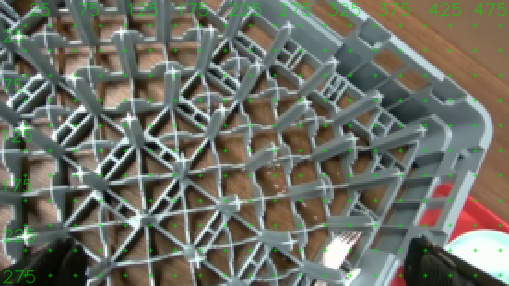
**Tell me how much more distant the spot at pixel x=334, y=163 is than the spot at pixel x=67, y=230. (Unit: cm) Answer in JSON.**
{"result_cm": 9.5}

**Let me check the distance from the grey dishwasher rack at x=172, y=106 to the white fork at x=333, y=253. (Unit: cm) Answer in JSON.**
{"result_cm": 21.6}

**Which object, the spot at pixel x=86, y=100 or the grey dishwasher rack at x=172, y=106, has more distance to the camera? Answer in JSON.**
{"result": "grey dishwasher rack at x=172, y=106"}

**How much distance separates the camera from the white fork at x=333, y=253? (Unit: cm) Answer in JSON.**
{"result_cm": 33.3}

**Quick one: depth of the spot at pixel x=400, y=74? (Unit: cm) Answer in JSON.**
{"result_cm": 34.9}

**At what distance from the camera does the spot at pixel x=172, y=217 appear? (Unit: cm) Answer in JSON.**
{"result_cm": 32.1}

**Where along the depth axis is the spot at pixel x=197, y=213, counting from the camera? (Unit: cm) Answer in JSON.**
{"result_cm": 32.8}

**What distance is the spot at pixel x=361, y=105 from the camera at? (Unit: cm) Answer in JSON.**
{"result_cm": 34.3}

